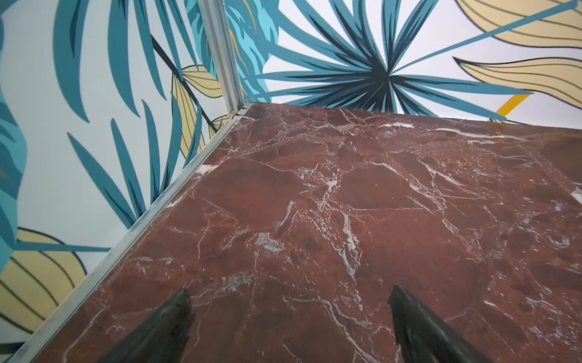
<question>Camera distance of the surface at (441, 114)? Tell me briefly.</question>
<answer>The scene depth at the surface at (441, 114) is 0.381 meters.</answer>
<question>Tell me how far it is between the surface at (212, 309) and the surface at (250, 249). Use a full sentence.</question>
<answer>The estimated distance from the surface at (250, 249) to the surface at (212, 309) is 0.057 meters.</answer>
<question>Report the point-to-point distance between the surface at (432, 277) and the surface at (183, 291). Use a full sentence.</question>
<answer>Going straight from the surface at (432, 277) to the surface at (183, 291) covers 0.198 meters.</answer>
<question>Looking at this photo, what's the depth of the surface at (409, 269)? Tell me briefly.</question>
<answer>The depth of the surface at (409, 269) is 0.186 meters.</answer>
